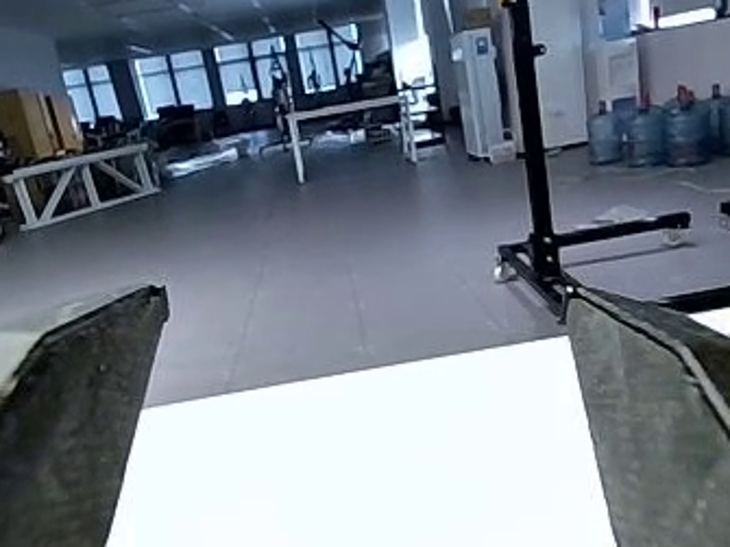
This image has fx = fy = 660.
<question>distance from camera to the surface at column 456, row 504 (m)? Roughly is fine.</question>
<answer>That's 0.31 m.</answer>
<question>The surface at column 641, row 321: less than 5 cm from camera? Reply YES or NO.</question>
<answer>NO</answer>
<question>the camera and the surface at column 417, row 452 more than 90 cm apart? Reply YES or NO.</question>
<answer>NO</answer>
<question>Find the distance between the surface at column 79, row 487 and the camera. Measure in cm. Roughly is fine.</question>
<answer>The depth is 7 cm.</answer>
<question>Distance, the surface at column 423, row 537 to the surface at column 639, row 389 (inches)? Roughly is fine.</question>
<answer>My estimate is 9 in.</answer>
